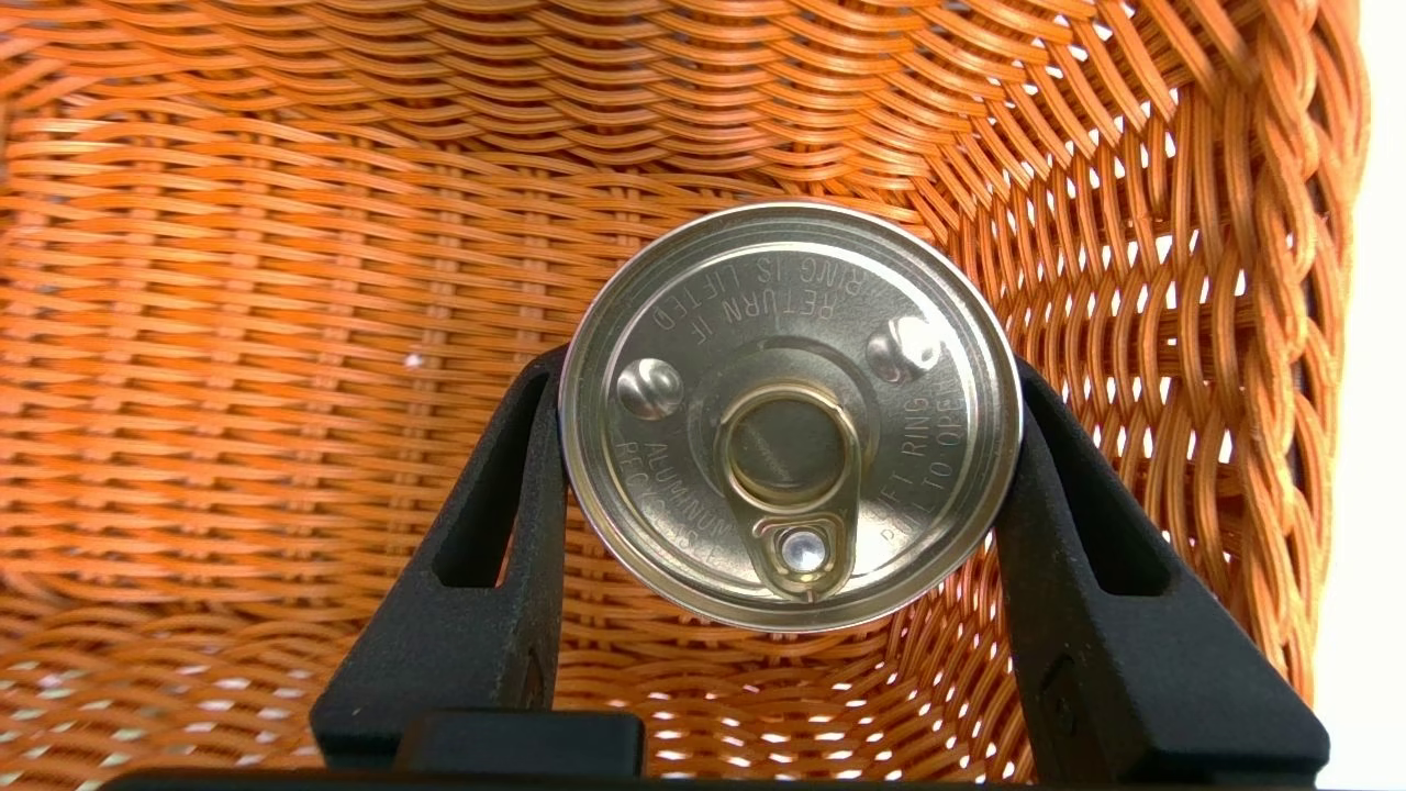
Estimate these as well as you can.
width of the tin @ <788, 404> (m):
0.066
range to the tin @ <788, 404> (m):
0.099
